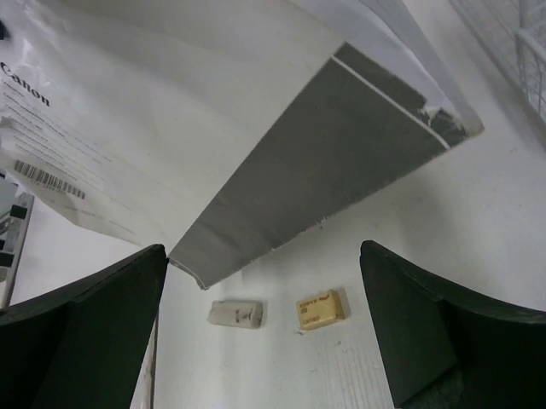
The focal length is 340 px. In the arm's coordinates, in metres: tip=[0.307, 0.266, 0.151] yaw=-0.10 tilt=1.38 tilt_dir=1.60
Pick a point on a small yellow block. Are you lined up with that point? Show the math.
Small yellow block: at (321, 310)
Where the gripper would land if lowered straight down: (368, 299)
Error right in the picture ≈ -0.034 m
Error up in the picture ≈ -0.006 m
Picture right, in the arm's axes = (cos(yaw), sin(yaw)) = (cos(-0.10), sin(-0.10)) = (0.995, -0.100)
Picture up, in the arm's axes = (-sin(yaw), cos(yaw)) = (0.100, 0.995)
Move = error right × picture right + error up × picture up = -0.034 × (0.995, -0.100) + (-0.006) × (0.100, 0.995) = (-0.034, -0.003) m
New position = tip + move = (0.307, 0.266) + (-0.034, -0.003) = (0.273, 0.263) m
Length of the move = √((-0.034)² + (-0.003)²) = 0.034 m
Lined up (within 0.02 m)? 0.034 ≥ 0.02, so no
